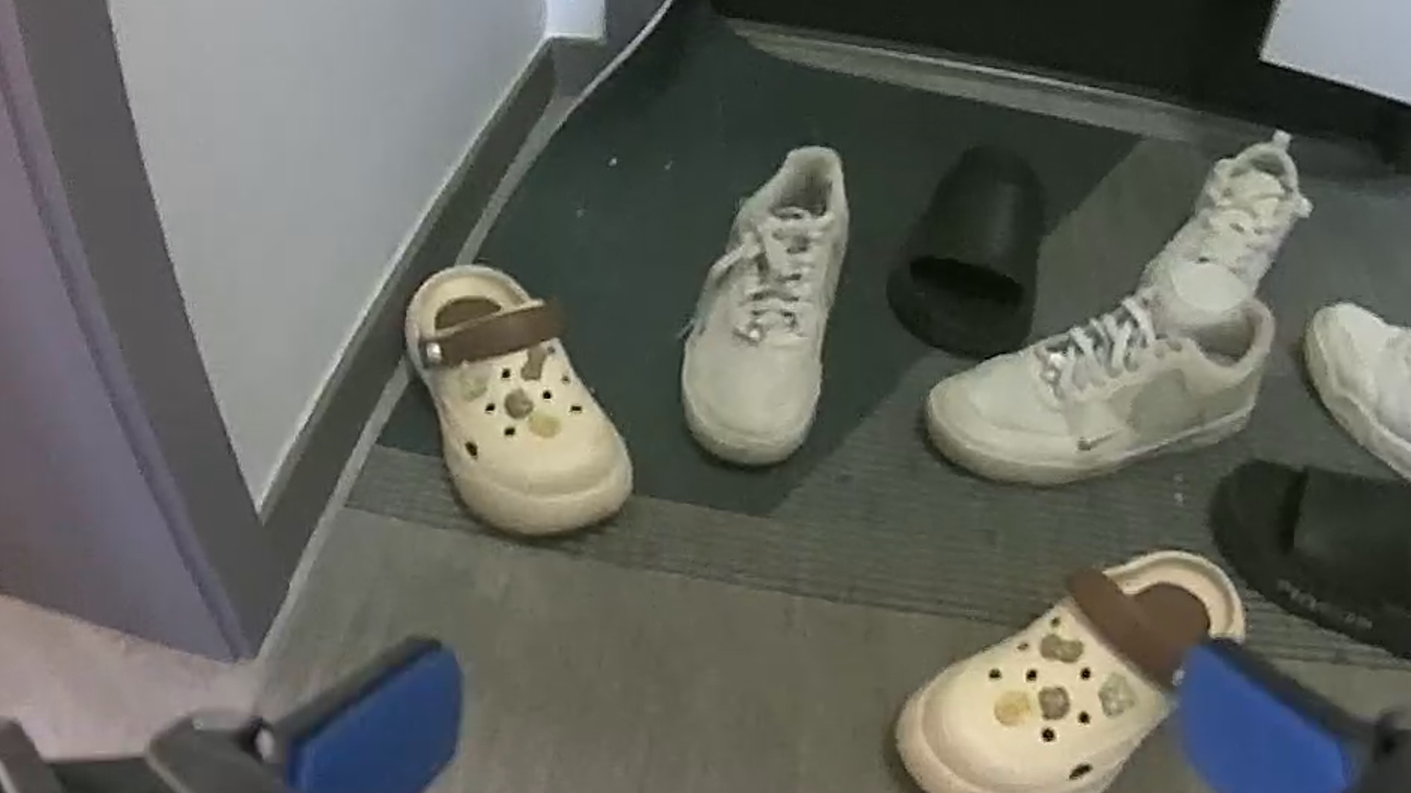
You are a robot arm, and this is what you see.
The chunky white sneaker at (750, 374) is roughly 94 mm across.
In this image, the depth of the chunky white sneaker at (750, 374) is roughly 776 mm.
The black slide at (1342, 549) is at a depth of 727 mm.
